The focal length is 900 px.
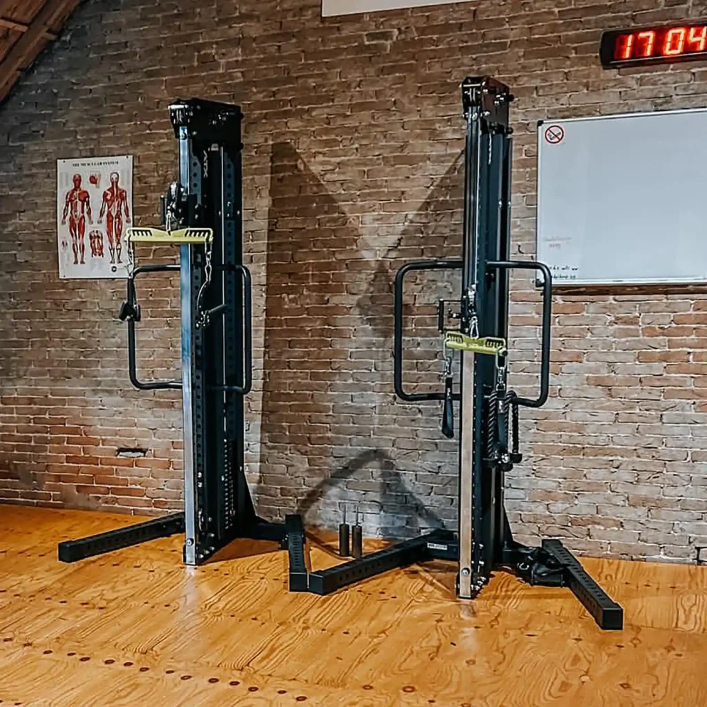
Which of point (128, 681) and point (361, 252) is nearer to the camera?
point (128, 681)

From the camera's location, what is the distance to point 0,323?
592cm

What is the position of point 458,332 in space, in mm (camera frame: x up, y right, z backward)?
(95, 474, -4051)

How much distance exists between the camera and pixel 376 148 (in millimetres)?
5070

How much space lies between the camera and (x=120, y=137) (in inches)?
219

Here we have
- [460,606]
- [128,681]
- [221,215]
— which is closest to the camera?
[128,681]

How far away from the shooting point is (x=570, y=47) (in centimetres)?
469

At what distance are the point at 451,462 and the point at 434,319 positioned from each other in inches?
31.7

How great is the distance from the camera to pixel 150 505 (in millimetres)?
5680

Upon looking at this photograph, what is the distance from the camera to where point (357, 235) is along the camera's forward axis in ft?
16.8

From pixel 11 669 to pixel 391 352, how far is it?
102 inches

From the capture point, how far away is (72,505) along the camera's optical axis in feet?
19.2

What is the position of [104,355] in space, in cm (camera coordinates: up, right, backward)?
(-2, -158, -572)

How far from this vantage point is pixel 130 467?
5707mm

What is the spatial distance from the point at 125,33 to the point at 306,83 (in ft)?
4.08

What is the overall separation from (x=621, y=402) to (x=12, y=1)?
4.08 m

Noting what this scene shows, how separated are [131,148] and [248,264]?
1052 millimetres

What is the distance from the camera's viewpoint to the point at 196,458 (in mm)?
4684

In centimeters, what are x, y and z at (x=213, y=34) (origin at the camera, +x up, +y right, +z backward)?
(189, -83, -534)

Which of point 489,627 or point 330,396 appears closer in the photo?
point 489,627

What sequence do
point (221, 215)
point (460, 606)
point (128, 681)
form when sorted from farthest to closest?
point (221, 215)
point (460, 606)
point (128, 681)

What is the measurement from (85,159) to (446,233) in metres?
2.36

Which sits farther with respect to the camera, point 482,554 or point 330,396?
point 330,396
